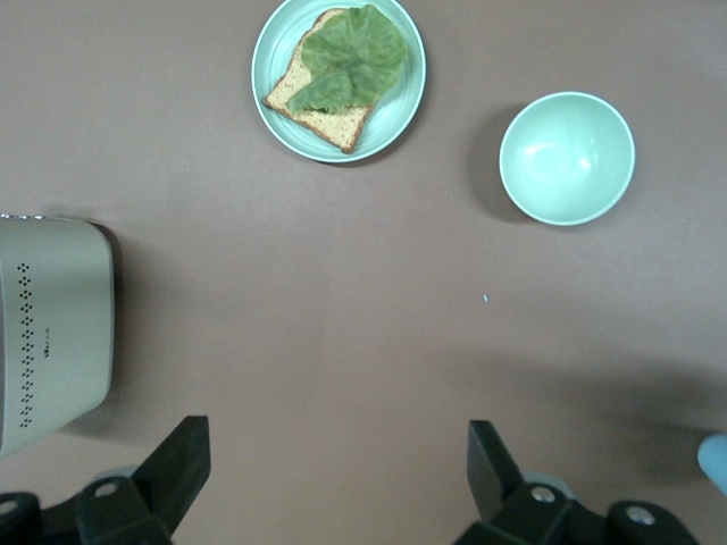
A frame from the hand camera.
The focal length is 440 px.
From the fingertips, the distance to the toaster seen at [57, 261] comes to 45 cm.
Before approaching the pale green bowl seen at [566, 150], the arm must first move 23 cm to the right and 17 cm up.
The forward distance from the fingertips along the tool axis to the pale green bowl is 34 cm.
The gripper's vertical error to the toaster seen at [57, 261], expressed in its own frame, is 5 cm up.
